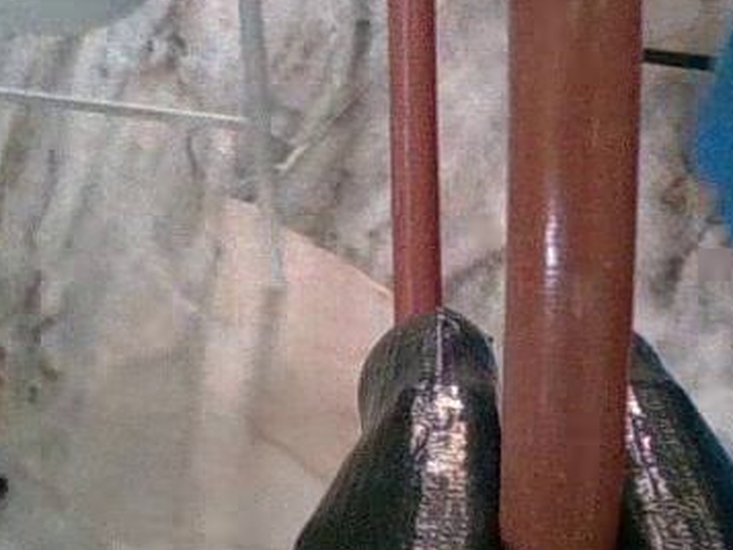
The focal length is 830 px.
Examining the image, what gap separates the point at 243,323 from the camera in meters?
0.924

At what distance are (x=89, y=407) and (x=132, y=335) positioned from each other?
0.289ft

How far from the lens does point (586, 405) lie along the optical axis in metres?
0.057

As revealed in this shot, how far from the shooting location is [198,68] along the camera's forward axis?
111.4 cm

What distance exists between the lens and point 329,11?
1127mm

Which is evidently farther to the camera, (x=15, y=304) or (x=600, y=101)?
(x=15, y=304)

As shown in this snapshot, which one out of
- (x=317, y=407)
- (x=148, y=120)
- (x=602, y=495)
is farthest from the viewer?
(x=148, y=120)

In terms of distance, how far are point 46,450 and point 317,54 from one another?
1.880 ft

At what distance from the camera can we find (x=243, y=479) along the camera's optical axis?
84.3 centimetres

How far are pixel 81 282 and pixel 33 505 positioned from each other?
0.827 feet

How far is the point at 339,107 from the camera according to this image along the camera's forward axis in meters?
1.049

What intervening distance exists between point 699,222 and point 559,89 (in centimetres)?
91.2

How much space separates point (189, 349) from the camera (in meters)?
0.919

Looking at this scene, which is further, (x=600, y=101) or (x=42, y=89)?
(x=42, y=89)

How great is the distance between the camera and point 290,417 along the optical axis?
2.838ft

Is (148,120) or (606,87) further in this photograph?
(148,120)

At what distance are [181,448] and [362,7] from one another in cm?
60.5

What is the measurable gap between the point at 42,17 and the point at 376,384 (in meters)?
0.640

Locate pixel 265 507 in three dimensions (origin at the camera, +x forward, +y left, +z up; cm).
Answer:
(82.6, 9.9, -23.0)

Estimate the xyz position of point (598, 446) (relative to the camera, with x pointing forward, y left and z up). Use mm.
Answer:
(58, -16, -12)

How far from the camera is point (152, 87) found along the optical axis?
1112 mm

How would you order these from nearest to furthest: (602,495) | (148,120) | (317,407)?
(602,495) < (317,407) < (148,120)

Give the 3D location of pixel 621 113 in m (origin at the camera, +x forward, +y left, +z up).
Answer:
(0.059, -0.018, 0.011)
